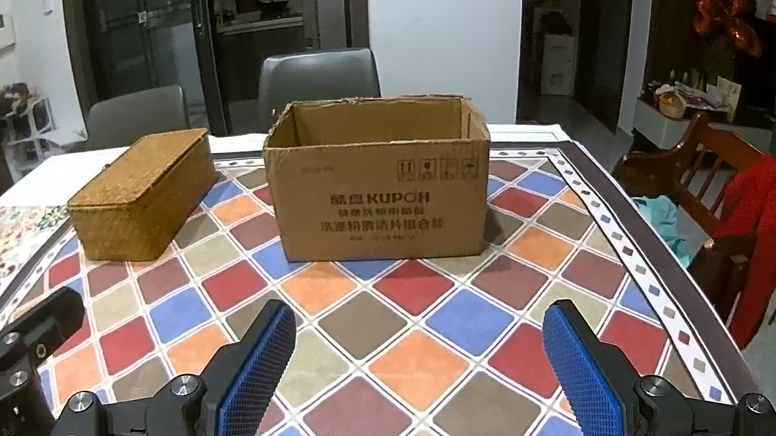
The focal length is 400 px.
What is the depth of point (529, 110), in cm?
321.3
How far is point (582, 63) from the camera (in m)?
3.282
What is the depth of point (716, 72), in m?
2.105
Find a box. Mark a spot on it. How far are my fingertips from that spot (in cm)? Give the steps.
Where the fingertips would meet: pixel (422, 303), depth ≈ 12.9 cm
Box: pixel (368, 179), depth ≈ 40.1 cm
Forward = object depth − fingertip depth = 40.1 − 12.9 = 27.2 cm
Right of the fingertips ≈ -5.3 cm
Down from the fingertips ≈ -5.1 cm
Straight-line distance = √(forward² + right² + down²) = √(27.2² + (-5.3)² + (-5.1)²) = 28.2 cm
